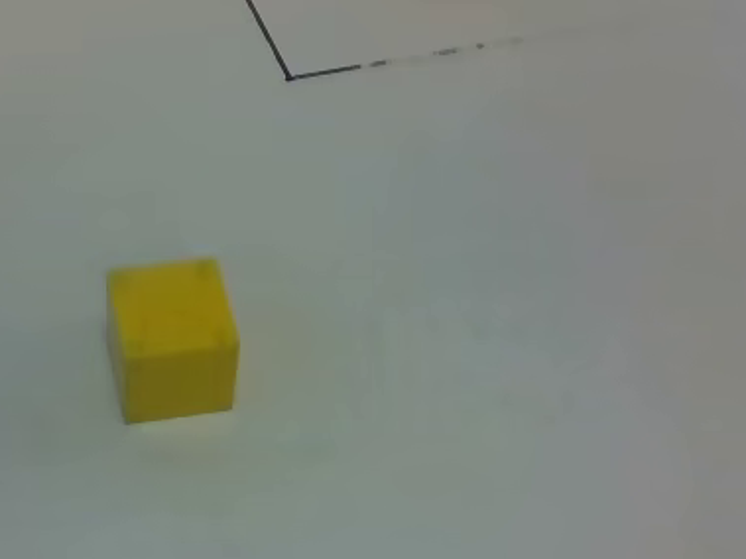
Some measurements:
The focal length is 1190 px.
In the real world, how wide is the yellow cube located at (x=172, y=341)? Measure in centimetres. 4.5 cm
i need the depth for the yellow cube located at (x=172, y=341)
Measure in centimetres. 39.5 cm
